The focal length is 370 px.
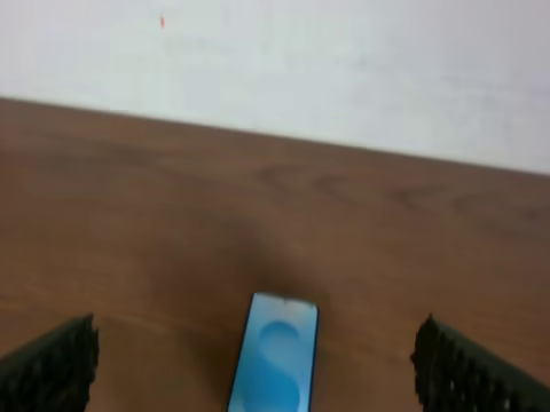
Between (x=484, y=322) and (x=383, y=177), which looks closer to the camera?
(x=484, y=322)

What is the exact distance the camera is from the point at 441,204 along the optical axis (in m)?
0.555

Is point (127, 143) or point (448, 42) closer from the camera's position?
point (448, 42)

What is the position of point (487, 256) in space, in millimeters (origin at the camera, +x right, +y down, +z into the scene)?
(279, 67, 498)

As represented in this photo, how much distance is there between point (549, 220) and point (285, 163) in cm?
39.6

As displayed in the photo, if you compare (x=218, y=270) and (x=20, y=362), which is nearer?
(x=20, y=362)

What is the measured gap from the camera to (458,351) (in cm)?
7.8

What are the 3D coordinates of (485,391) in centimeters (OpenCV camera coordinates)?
(3.9, 3.4, 7.0)

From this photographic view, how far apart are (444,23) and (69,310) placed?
55.6 cm

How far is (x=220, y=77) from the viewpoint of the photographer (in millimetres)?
552

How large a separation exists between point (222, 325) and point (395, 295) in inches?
8.05

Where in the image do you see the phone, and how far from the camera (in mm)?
(276, 365), 365 mm

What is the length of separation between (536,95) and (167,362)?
58.7 cm

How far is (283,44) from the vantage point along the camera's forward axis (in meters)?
0.509

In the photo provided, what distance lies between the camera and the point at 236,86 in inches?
22.09

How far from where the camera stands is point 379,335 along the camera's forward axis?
16.03 inches

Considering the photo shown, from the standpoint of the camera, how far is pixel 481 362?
0.236ft

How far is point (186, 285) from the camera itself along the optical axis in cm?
42.1
